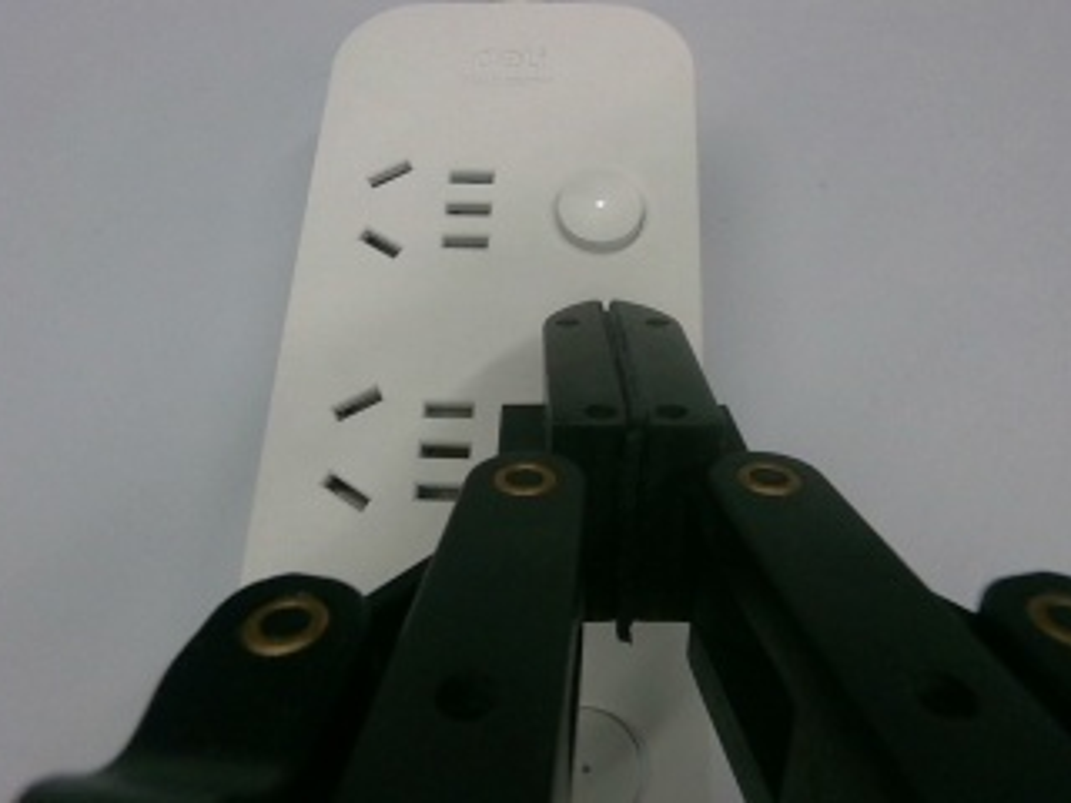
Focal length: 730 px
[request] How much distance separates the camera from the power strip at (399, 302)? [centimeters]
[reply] 12.2 cm
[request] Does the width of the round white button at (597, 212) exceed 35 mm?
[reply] No
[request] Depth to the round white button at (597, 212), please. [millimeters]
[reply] 124 mm
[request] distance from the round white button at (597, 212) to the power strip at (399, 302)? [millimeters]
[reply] 37 mm
